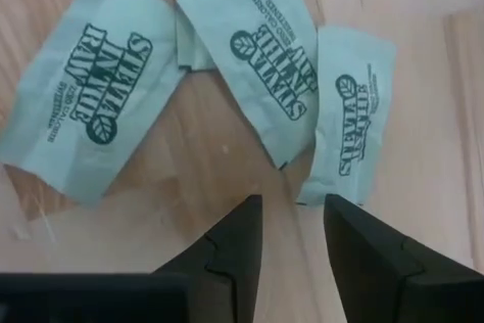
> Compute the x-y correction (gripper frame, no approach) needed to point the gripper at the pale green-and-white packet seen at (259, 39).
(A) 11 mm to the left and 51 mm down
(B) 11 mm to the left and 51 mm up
B
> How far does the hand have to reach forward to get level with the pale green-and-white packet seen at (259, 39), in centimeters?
1.6 cm
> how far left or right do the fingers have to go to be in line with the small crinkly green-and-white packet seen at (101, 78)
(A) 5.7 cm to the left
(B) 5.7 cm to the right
A
